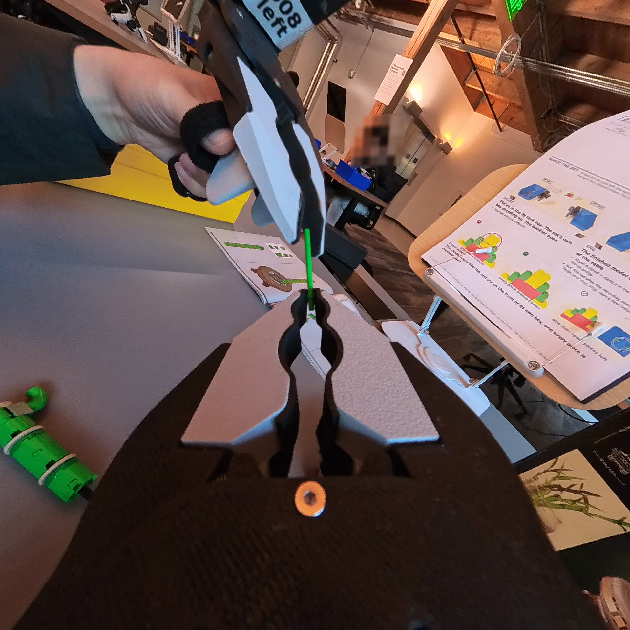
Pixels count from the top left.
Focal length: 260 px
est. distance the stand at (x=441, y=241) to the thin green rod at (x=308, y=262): 15.4 in
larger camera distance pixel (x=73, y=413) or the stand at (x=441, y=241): The stand at (x=441, y=241)
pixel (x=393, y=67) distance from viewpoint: 116.2 in
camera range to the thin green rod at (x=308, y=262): 5.7 in
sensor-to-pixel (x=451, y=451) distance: 2.4 in
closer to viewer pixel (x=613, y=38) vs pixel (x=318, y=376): Pixel (x=318, y=376)
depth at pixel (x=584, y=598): 1.6 in
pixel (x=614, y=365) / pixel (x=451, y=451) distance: 16.0 in
